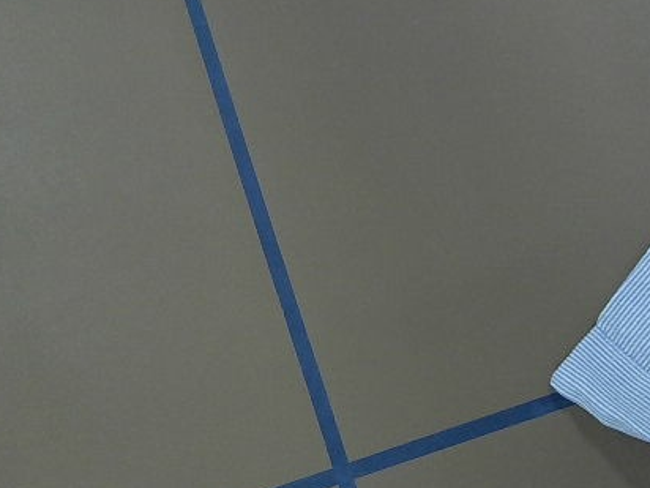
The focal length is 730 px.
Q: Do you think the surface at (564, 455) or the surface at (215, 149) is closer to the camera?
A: the surface at (564, 455)
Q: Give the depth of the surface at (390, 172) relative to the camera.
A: 44.6 cm
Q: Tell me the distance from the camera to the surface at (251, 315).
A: 44.7 cm
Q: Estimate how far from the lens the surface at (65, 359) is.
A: 46.3 cm
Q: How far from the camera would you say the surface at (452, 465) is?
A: 41.0 cm
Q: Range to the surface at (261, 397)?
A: 43.7 cm
